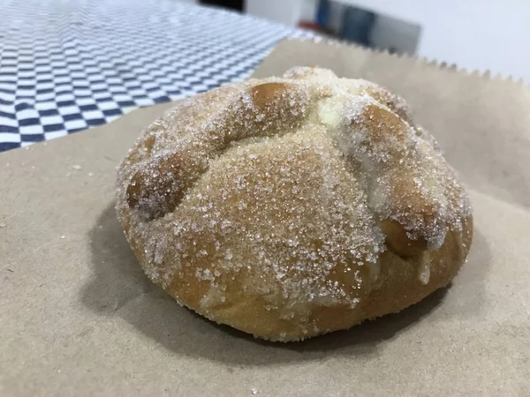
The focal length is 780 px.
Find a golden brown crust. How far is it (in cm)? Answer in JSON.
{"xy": [294, 205], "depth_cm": 22.5}
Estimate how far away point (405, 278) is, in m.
0.23
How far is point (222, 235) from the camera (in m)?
0.23
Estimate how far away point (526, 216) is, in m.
0.31
